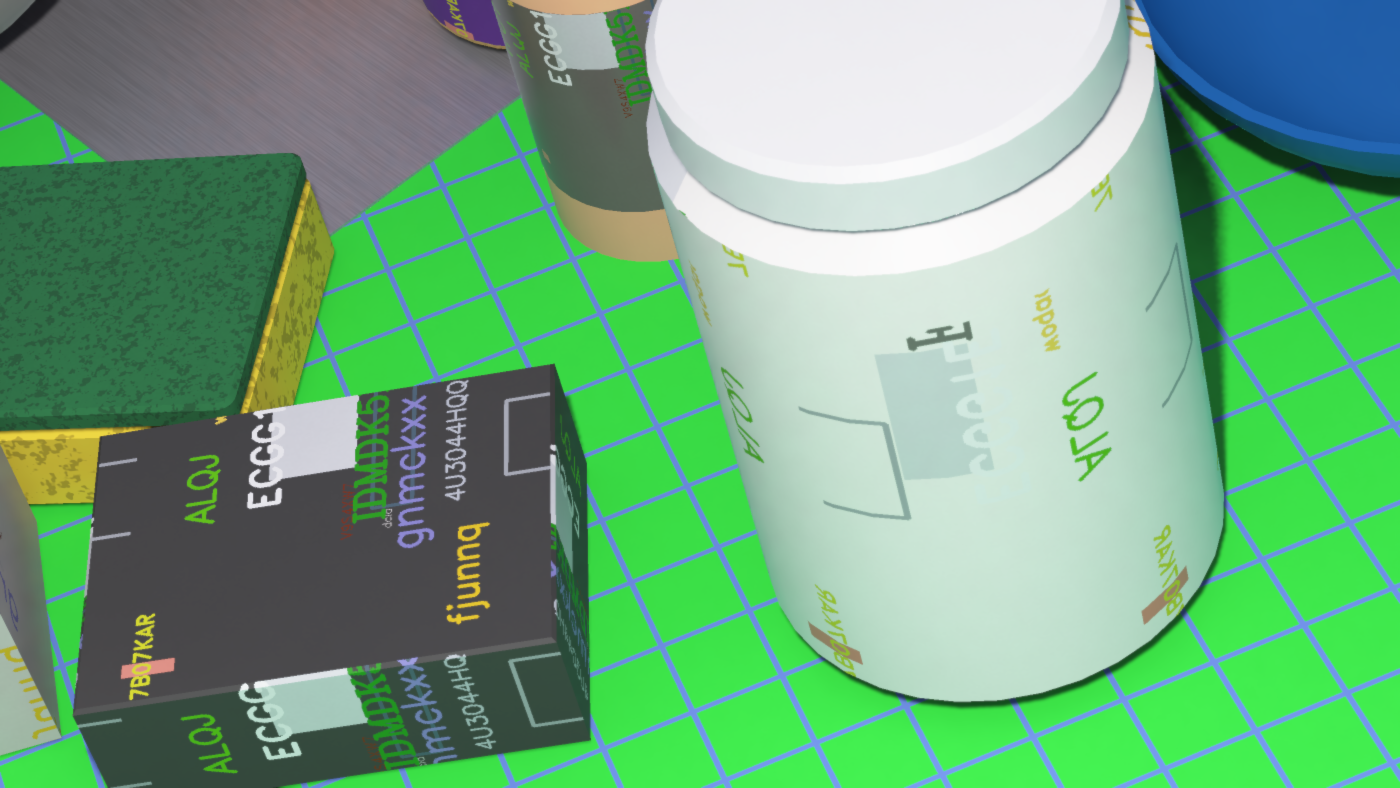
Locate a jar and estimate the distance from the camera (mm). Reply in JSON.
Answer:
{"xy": [944, 325], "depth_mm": 695}

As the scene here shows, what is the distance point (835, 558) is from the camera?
29.54 inches

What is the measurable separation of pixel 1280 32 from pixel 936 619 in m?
0.19

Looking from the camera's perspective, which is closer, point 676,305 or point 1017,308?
point 1017,308

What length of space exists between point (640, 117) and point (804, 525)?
0.418 ft

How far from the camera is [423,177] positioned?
90.6cm

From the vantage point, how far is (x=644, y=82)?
32.94 inches

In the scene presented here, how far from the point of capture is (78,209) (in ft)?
2.87

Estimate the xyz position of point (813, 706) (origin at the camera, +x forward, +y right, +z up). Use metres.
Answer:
(0.783, 0.022, -0.059)

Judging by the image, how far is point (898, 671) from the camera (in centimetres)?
76.8

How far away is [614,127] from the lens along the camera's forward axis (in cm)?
84.5

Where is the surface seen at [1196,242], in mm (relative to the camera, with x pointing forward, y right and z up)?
(846, 102, 31)

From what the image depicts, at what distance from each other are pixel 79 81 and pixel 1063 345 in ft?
1.07

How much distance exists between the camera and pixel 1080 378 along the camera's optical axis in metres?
0.71

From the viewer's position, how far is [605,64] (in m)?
0.83

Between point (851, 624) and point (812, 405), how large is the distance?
0.06 metres

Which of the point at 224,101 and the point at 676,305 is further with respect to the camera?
the point at 224,101
